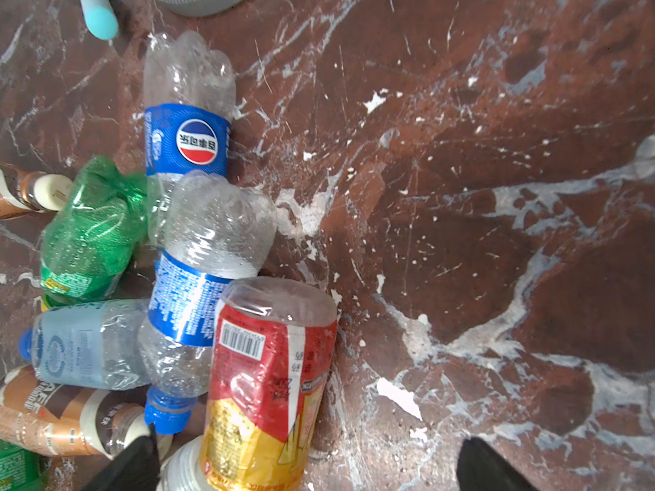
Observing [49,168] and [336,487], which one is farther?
[49,168]

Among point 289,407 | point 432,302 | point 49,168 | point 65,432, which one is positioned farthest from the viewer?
point 49,168

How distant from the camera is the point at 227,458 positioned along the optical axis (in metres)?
0.160

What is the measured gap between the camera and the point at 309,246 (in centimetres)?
21.6

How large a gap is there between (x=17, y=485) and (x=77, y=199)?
26.1cm

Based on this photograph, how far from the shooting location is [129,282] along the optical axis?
28.3 centimetres

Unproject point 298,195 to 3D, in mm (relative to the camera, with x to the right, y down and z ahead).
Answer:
(-21, -30, 222)

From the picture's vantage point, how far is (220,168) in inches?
9.06

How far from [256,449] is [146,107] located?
0.688 feet

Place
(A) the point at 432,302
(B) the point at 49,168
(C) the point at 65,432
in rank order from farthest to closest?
(B) the point at 49,168 → (C) the point at 65,432 → (A) the point at 432,302

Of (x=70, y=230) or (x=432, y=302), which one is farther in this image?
(x=70, y=230)

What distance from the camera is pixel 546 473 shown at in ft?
0.509

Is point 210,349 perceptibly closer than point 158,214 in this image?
Yes

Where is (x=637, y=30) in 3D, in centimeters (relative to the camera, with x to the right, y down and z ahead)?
(13.3, -8.7, 16.0)

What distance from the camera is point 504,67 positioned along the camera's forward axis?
17.9 cm

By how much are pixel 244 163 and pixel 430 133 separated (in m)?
0.127

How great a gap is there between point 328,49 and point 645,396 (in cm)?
23.2

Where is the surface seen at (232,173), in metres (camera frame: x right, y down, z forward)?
(-0.071, -0.050, 0.246)

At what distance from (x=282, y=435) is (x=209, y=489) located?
81mm

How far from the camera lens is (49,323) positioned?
0.238 meters

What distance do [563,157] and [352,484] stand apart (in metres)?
0.192

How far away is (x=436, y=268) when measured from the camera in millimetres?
183

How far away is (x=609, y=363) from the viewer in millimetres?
151
